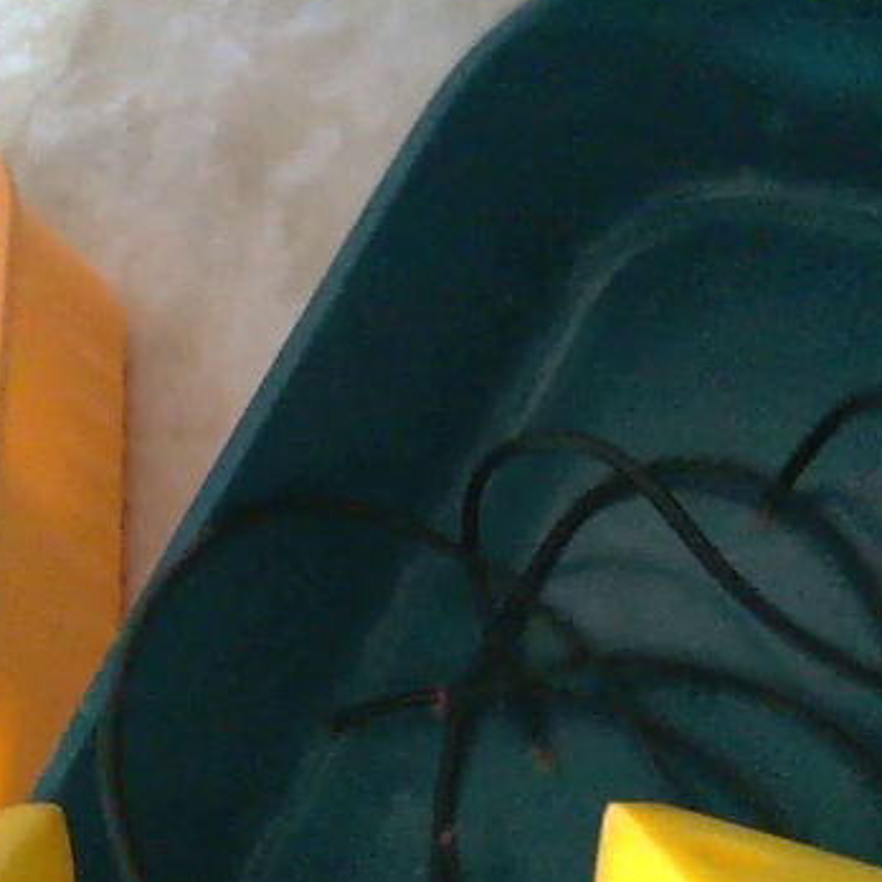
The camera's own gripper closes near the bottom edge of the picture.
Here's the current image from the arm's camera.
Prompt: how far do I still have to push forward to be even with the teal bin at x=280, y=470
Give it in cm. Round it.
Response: 11

